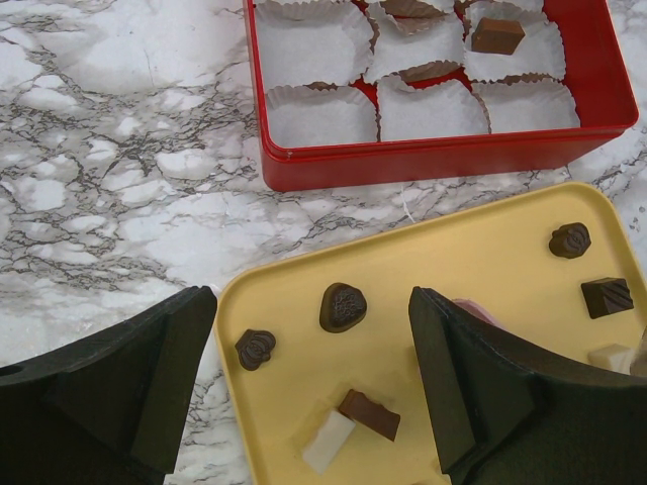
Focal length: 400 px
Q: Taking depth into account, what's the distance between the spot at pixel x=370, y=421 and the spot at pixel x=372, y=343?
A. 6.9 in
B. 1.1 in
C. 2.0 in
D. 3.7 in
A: C. 2.0 in
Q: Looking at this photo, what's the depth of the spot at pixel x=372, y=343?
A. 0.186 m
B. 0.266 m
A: B. 0.266 m
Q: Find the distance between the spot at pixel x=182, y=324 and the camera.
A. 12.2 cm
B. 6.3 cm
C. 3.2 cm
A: A. 12.2 cm
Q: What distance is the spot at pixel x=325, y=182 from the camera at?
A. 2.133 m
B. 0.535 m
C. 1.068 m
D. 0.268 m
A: D. 0.268 m
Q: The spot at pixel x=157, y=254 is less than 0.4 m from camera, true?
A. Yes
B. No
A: A. Yes
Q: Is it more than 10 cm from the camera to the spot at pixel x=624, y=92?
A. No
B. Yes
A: B. Yes
